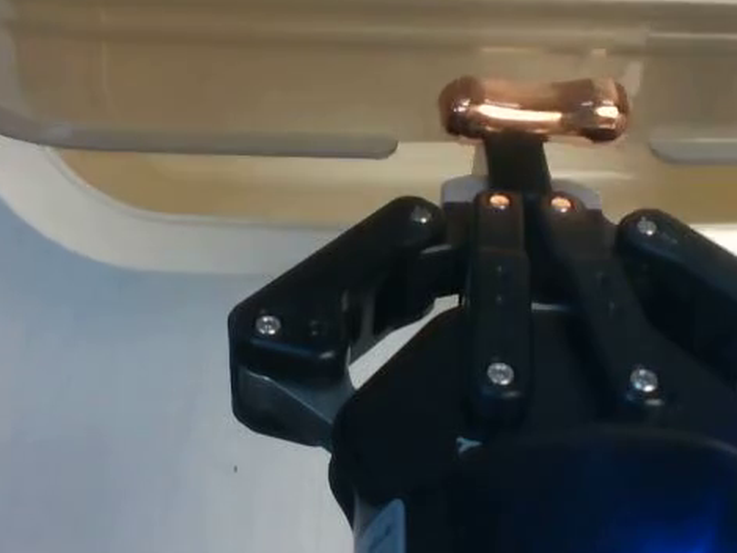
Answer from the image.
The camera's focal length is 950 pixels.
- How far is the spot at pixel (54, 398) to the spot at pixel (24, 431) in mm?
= 24
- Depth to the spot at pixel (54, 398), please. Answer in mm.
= 494
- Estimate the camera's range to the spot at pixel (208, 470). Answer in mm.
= 503
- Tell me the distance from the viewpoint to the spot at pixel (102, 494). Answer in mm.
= 502
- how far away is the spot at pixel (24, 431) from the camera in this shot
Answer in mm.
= 496
